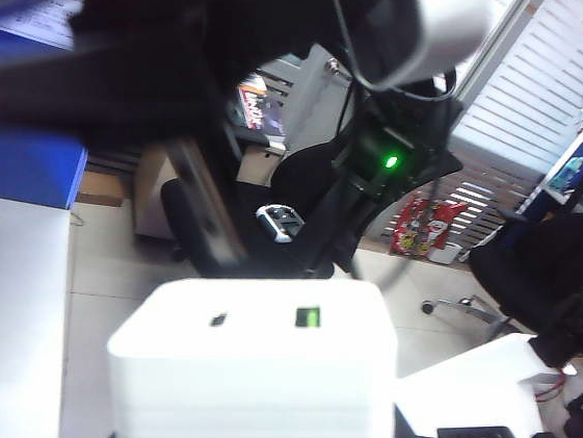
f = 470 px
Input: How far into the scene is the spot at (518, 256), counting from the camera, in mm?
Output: 2325 millimeters.
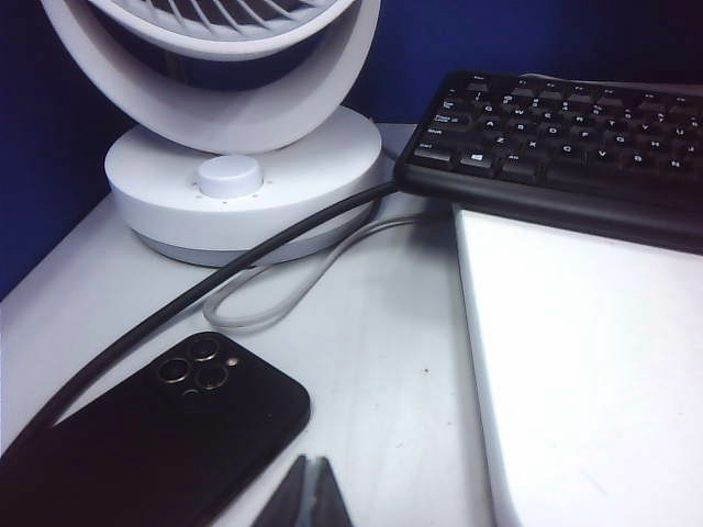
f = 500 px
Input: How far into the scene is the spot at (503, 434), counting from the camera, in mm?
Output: 172 millimeters.
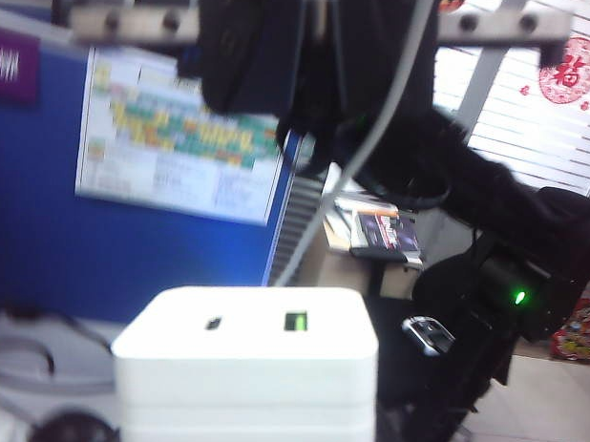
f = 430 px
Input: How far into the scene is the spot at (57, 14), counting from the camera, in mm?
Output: 972 millimeters.
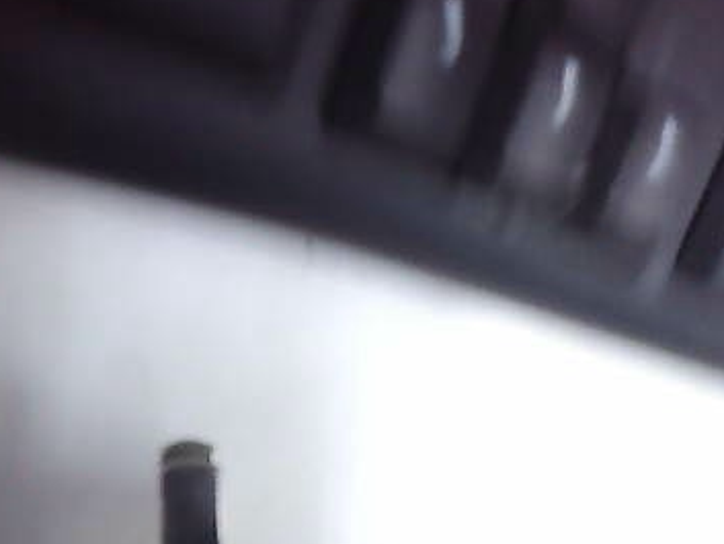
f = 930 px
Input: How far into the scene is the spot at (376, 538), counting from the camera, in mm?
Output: 144 millimeters.
